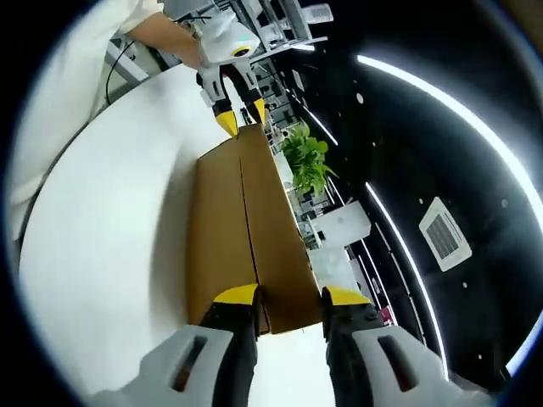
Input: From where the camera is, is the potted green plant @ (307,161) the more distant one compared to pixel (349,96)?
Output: no
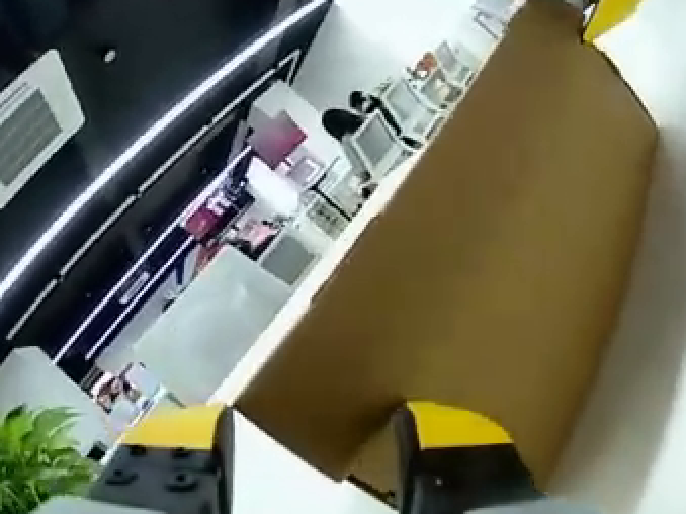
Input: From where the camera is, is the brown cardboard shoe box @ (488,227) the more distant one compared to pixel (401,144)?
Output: no
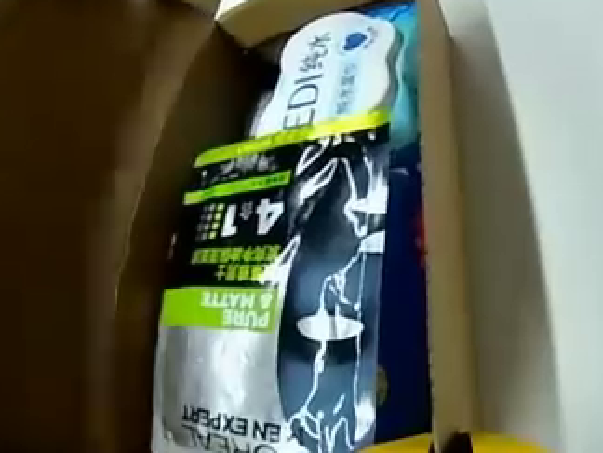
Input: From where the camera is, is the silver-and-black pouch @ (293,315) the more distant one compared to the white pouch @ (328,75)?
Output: no
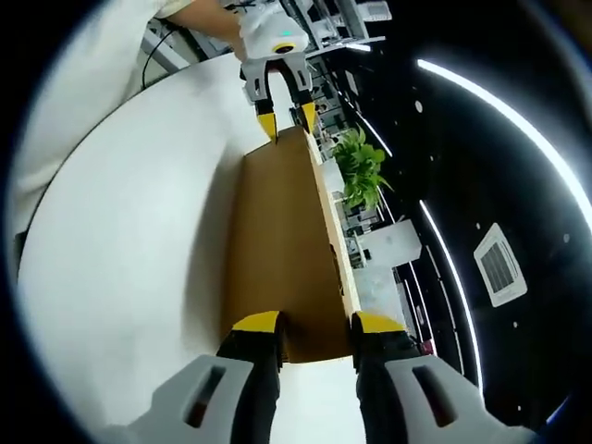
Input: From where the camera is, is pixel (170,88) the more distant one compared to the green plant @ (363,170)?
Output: no
